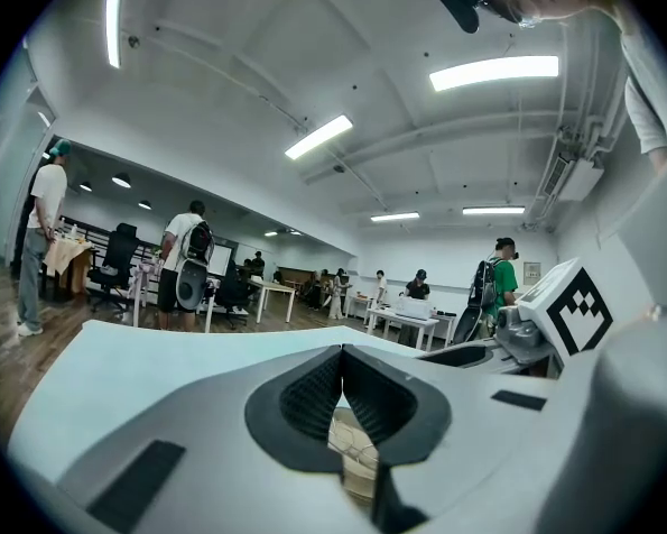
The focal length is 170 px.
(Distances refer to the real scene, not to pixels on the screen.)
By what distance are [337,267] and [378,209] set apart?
7.566 ft

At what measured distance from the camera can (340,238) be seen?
196.84 inches

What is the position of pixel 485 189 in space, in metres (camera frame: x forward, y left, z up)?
(2.502, -3.064, 1.563)

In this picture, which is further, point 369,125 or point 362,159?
point 362,159

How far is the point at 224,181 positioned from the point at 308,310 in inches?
153.66

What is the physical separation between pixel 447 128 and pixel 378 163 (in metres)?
1.435

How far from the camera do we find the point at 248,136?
267.1 cm

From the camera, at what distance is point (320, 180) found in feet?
11.901

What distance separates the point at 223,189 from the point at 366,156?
2.675 m

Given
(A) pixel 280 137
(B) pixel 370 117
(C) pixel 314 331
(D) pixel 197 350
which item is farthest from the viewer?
(A) pixel 280 137

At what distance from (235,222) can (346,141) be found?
15.682ft

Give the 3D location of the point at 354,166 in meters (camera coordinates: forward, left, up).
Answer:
(2.995, -0.410, 1.966)

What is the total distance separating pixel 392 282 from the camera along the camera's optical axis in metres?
4.792

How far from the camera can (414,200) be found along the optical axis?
11.900 feet

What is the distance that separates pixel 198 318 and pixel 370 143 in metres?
4.068

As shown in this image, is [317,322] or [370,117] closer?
[370,117]

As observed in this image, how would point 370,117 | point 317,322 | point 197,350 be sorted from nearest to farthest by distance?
point 197,350 → point 370,117 → point 317,322

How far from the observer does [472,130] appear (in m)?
1.547

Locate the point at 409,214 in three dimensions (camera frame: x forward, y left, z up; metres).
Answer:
(3.396, -1.657, 1.136)

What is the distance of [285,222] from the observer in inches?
143.80

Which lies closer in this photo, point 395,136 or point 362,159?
point 395,136

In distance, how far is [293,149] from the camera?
6.927ft

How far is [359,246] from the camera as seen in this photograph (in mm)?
5662
